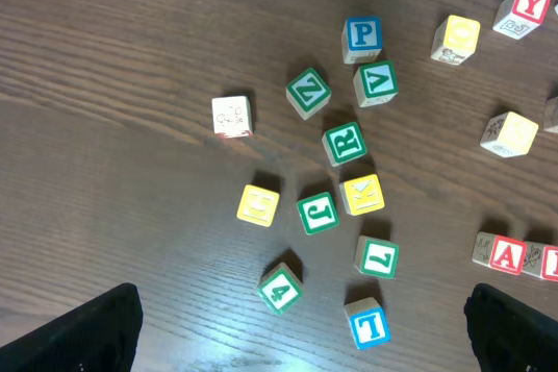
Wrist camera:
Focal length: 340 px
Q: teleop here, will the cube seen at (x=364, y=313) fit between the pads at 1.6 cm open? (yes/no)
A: no
